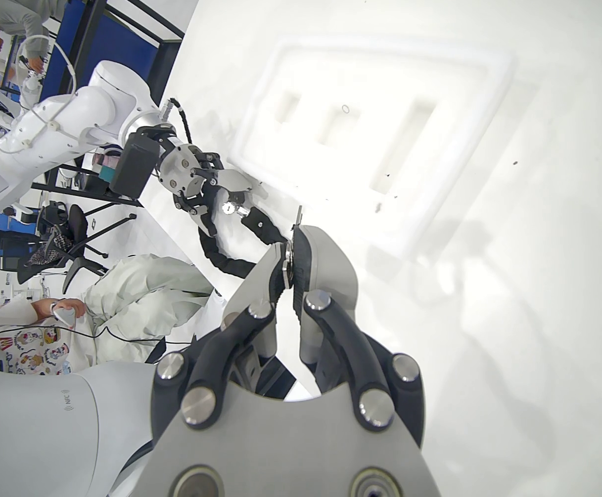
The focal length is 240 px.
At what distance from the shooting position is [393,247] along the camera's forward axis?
23.2 cm

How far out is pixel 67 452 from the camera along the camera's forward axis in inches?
11.40

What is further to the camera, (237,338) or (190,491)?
(237,338)

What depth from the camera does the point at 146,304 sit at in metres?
0.80

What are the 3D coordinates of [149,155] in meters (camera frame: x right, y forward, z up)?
(-0.163, 0.242, 0.100)

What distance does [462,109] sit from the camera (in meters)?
0.21

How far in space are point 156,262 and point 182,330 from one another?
1.061ft

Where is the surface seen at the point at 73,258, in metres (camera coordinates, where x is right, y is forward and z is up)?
(-1.740, 1.690, -0.080)

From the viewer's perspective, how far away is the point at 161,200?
0.57 m

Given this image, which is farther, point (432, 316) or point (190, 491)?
point (432, 316)

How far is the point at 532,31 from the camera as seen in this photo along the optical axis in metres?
0.20

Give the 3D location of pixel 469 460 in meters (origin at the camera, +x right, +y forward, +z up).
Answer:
(0.166, 0.216, -0.209)

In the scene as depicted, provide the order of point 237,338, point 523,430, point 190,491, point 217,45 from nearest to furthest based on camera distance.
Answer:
1. point 190,491
2. point 237,338
3. point 523,430
4. point 217,45

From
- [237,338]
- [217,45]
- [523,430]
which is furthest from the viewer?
[217,45]

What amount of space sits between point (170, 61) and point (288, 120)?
1.17 meters

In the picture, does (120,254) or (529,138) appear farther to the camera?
(120,254)

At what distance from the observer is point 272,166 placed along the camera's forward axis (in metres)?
0.33

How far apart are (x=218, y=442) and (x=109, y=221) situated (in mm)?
2885

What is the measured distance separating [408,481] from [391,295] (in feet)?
0.77

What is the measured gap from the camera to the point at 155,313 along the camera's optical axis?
790 millimetres

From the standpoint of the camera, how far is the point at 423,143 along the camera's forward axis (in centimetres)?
22.7

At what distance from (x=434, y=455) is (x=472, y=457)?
3.6cm

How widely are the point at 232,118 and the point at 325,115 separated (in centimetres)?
23.0
